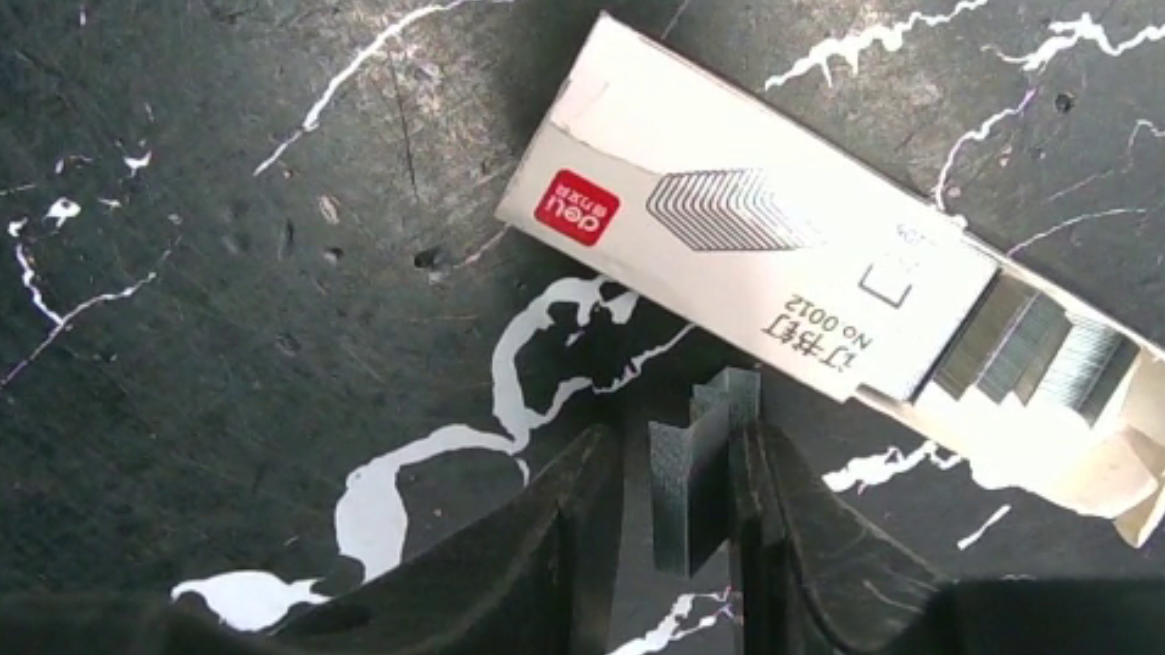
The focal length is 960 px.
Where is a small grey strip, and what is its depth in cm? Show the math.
Pixel: (686, 490)
Edges: (667, 569), (714, 376)
Apparent span = √((714 - 667)² + (569 - 376)²) = 199 px
Physical span ≈ 3.0 cm
Distance from the camera = focal length · physical span / apparent span = 960 · 3.0 / 199 = 14.5 cm
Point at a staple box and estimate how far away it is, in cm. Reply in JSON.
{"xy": [727, 239], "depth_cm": 12.0}
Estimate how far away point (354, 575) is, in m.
0.160
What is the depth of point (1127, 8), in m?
0.132
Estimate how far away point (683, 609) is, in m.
0.168
